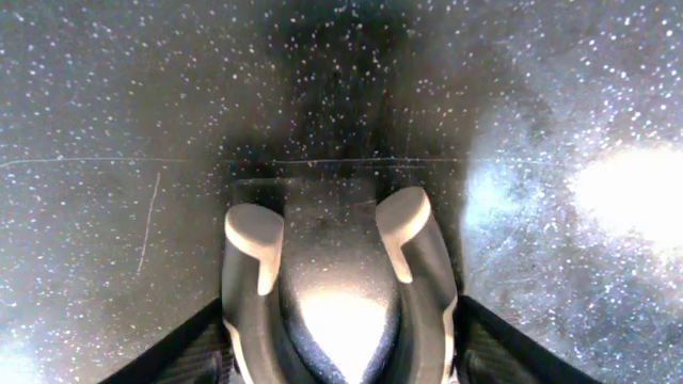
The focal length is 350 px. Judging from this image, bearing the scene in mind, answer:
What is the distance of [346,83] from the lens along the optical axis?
7.2cm

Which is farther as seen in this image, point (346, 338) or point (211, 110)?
point (346, 338)

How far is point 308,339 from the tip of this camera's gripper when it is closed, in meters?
0.01

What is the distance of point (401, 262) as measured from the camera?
8.1 centimetres

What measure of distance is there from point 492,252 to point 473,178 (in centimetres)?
2.2

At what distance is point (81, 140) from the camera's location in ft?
0.25

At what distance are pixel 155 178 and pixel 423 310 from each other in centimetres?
7.1

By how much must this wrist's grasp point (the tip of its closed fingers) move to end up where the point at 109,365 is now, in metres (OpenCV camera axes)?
(-0.067, 0.016, 0.006)

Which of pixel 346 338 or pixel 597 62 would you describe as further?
pixel 346 338

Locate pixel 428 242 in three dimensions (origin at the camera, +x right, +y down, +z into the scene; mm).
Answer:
(22, 11, 79)

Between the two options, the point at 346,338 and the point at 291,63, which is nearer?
the point at 291,63

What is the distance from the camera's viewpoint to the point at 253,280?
0.08 meters

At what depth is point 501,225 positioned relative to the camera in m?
0.09

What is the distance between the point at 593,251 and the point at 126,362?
0.14 metres

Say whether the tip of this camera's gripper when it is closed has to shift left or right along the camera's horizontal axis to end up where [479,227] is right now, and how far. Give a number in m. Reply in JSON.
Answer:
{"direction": "right", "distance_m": 0.036}

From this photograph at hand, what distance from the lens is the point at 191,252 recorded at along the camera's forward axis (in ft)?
0.29

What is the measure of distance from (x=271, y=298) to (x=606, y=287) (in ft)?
0.30

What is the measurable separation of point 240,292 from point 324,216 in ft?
0.09

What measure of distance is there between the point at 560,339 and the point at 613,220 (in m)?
0.04

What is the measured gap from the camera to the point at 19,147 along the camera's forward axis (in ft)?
0.25

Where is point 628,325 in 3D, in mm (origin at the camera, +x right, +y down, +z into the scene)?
(87, 39, 101)

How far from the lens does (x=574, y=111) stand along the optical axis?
0.249ft

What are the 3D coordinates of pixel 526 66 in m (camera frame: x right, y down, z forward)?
(0.040, -0.026, 0.072)

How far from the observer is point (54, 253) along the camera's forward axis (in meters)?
0.09
